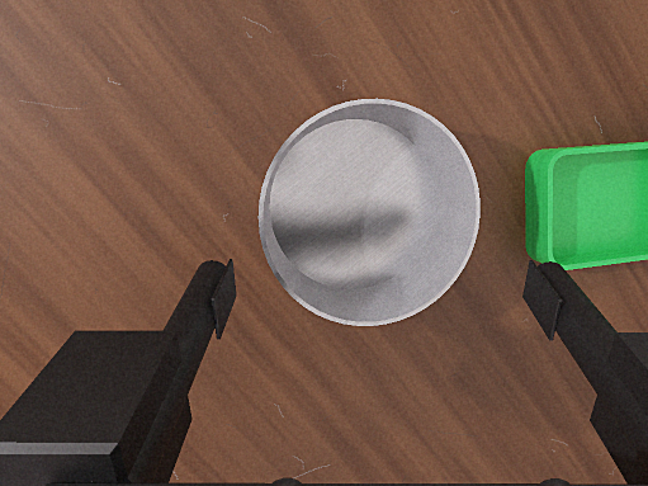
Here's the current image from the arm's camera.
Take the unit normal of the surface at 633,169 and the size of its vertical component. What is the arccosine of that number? 0°.
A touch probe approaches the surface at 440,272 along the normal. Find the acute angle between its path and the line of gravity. 83°.
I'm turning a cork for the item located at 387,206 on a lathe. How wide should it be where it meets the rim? 0.069 meters.
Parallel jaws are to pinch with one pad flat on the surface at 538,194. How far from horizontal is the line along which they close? 0°.
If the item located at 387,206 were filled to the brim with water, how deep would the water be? 0.026 meters.
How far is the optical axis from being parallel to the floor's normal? 15°.
